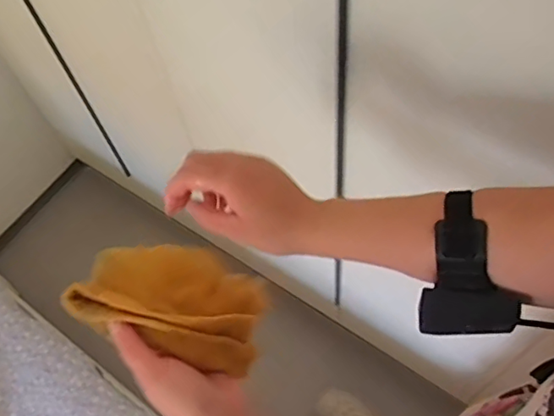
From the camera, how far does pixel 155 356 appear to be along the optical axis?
447mm

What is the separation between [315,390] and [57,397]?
77.4 cm

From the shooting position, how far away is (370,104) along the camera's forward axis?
2.236ft

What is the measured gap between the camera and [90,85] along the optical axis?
1.23m

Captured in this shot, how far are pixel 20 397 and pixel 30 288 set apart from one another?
1.959ft

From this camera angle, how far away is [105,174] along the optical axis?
1.78 m

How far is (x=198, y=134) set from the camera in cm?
106.9

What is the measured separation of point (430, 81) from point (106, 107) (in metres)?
0.89

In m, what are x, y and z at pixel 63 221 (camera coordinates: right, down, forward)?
(-0.647, 0.041, 1.602)

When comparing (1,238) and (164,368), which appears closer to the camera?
(164,368)

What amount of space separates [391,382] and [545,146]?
1.12m

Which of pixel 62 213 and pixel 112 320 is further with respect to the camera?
pixel 62 213

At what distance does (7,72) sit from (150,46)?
82.0cm

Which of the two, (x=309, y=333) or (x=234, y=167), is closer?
(x=234, y=167)

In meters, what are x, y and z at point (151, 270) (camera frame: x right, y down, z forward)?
(-0.116, 0.058, 0.494)

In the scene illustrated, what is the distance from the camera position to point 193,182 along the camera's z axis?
1.540 ft

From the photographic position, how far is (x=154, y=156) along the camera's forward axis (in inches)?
51.32

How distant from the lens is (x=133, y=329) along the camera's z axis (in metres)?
0.45

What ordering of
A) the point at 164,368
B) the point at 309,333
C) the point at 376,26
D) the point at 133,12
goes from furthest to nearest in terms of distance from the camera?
1. the point at 309,333
2. the point at 133,12
3. the point at 376,26
4. the point at 164,368

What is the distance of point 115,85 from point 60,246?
0.67 metres

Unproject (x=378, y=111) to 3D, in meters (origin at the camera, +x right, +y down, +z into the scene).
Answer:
(0.125, -0.120, 0.683)

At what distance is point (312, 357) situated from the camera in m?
1.59

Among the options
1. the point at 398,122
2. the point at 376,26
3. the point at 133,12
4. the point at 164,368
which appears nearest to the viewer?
the point at 164,368
